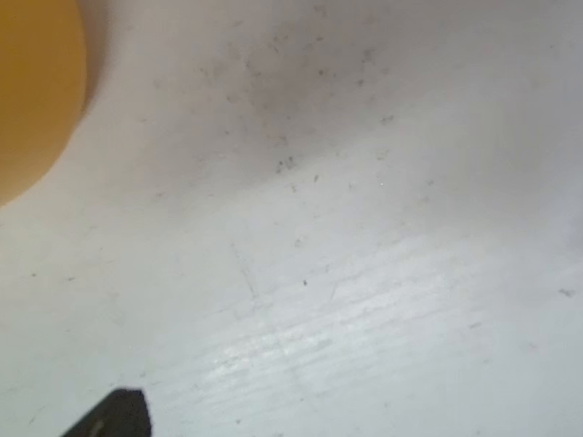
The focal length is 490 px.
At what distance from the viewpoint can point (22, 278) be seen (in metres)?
0.156

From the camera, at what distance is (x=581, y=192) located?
11.1 centimetres

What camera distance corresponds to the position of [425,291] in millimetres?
130

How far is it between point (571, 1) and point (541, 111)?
0.93 inches

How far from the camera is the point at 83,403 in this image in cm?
17.0

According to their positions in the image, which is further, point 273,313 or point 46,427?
point 46,427

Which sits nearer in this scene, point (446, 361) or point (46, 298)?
point (446, 361)

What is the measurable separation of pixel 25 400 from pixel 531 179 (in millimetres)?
164

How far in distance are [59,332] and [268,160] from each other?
0.084 metres

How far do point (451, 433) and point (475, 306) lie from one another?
0.040m

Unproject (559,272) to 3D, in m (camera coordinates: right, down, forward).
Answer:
(0.068, 0.013, 0.120)

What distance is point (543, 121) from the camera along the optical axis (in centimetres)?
10.6

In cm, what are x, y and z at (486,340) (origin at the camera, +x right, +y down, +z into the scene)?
(5.3, 3.0, 13.2)

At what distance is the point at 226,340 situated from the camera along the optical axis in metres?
0.149

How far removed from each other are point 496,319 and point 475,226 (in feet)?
0.084

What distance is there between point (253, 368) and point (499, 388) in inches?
2.73

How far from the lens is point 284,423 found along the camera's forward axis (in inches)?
6.17

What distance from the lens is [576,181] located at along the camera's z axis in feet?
0.361

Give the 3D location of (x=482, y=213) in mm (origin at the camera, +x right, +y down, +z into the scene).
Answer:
(48, -1, 118)

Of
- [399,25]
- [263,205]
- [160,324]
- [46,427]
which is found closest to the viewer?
[399,25]

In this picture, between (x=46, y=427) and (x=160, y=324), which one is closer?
(x=160, y=324)

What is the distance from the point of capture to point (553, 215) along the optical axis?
0.114 meters

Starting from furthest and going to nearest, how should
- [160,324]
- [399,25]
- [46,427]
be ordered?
[46,427]
[160,324]
[399,25]
